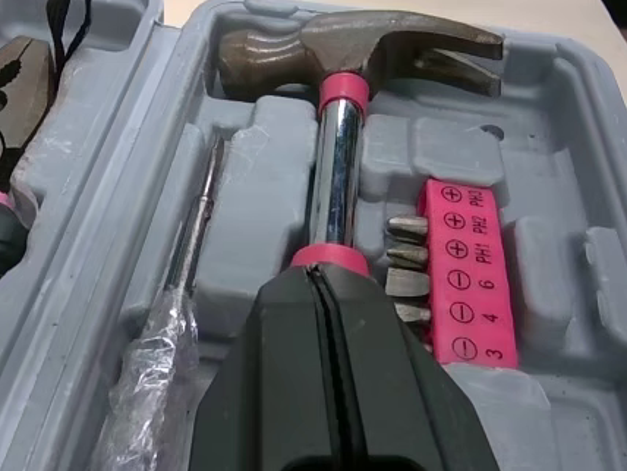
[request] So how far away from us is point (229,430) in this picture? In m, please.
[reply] 0.062m
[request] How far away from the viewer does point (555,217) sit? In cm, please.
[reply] 14.5cm
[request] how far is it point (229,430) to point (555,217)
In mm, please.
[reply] 110mm
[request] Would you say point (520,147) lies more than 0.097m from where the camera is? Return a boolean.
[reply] True
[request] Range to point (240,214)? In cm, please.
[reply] 12.8cm
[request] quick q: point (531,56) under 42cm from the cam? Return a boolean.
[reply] True
